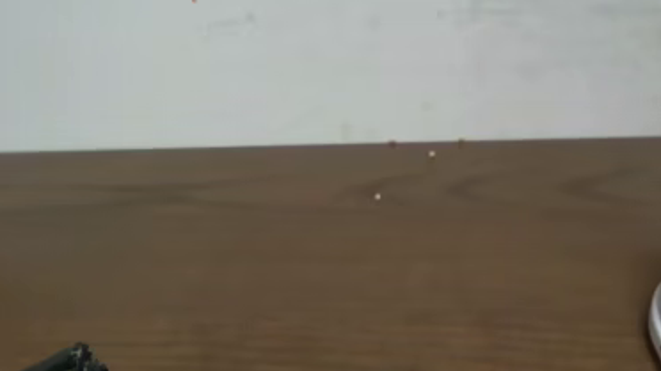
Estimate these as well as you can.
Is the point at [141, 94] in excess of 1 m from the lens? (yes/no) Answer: No
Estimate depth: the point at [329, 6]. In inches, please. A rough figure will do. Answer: Its depth is about 22 in.
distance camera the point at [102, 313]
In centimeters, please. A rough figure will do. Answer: 44 cm or so.
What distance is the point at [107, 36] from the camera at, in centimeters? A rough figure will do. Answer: I'd say 61 cm.
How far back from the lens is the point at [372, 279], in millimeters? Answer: About 445 mm.
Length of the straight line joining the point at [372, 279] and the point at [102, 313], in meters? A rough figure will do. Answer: Close to 0.20 m.
